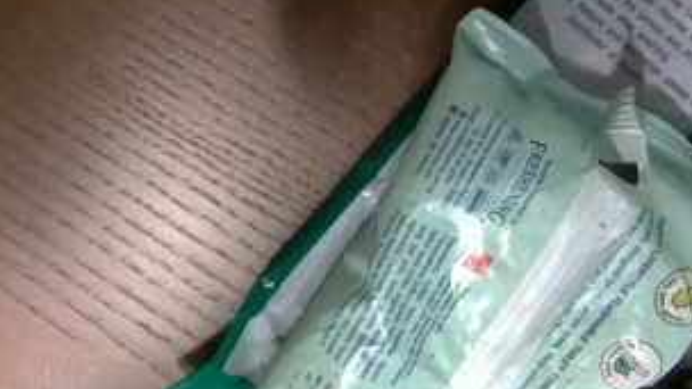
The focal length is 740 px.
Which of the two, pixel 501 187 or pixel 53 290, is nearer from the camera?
pixel 501 187

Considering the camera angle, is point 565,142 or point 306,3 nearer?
point 565,142

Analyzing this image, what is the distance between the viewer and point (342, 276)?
177 millimetres

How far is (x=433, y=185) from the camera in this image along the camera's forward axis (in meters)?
0.164

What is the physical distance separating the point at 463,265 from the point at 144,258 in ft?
0.304

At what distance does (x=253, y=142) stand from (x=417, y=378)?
0.073 m

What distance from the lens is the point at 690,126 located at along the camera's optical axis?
180mm

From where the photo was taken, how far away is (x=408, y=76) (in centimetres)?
19.0

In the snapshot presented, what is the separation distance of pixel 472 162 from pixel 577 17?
44 mm

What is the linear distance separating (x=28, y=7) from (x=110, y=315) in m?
0.091

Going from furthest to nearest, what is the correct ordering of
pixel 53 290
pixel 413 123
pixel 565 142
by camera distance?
pixel 53 290 → pixel 413 123 → pixel 565 142

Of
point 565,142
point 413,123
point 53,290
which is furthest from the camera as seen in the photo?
point 53,290

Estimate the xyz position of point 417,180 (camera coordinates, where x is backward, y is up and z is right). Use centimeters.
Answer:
(-16.4, 0.3, 1.5)

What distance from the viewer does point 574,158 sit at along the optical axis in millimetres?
162

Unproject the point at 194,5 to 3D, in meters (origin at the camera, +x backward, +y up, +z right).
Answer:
(-0.187, 0.049, -0.039)

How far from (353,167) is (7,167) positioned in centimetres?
9.8

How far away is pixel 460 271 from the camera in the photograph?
0.169 meters

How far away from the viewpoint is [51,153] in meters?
0.200

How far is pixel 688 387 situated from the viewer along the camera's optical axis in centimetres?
19.5

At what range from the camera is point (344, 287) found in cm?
17.6

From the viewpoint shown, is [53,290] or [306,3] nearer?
[306,3]

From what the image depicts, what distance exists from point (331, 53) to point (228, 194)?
4.8 cm

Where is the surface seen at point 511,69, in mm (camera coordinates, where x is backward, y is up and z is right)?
(-166, 28, 36)
